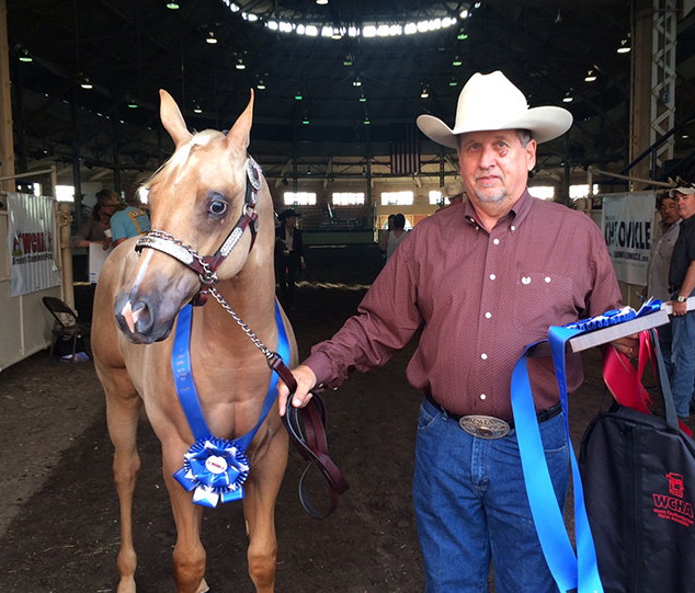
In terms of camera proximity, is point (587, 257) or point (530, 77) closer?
point (587, 257)

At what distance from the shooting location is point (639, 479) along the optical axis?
1562mm

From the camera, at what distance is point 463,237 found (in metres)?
1.85

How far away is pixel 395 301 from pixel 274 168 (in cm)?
3579

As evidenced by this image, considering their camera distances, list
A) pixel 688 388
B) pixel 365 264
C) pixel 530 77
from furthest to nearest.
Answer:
1. pixel 530 77
2. pixel 365 264
3. pixel 688 388

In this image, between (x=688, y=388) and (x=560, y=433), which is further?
(x=688, y=388)

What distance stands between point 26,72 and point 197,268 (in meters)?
24.0

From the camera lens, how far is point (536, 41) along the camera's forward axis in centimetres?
2145

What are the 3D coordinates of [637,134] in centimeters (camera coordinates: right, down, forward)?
(469, -262, 956)

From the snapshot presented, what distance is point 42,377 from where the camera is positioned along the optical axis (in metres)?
6.62

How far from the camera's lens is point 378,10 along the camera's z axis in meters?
24.8

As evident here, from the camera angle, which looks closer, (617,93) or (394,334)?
(394,334)

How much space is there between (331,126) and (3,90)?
29.5m

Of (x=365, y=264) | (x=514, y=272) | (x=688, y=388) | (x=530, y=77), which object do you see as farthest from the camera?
(x=530, y=77)

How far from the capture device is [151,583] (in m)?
2.87

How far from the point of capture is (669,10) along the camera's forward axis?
8.92 m

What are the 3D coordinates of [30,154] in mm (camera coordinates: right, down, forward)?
(-12546, -5638, 23714)

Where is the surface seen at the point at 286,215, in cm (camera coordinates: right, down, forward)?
(-106, -142, 1045)

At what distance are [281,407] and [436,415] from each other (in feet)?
1.63

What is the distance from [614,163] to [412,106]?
11917 mm

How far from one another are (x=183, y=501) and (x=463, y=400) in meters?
1.09

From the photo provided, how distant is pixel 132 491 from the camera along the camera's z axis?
3.02 metres

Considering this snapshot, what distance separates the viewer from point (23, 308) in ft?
22.2
